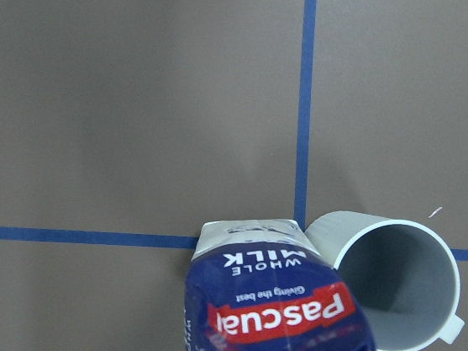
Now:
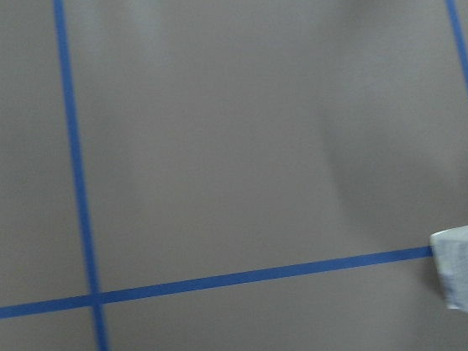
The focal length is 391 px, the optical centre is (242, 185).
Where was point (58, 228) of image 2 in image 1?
out of view
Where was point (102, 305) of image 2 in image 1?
out of view
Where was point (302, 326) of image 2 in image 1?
[69, 297]
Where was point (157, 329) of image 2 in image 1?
out of view
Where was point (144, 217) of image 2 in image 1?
out of view
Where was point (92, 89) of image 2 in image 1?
out of view
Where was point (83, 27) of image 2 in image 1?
out of view
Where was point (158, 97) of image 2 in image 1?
out of view
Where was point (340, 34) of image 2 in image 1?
out of view
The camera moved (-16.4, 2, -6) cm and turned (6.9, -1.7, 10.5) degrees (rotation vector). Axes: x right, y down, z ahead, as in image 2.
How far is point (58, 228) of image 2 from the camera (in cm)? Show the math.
In image 1: out of view, so can't triangulate
Depth ≈ 35.8 cm
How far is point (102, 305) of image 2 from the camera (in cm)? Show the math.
In image 1: out of view, so can't triangulate
Depth ≈ 35.4 cm
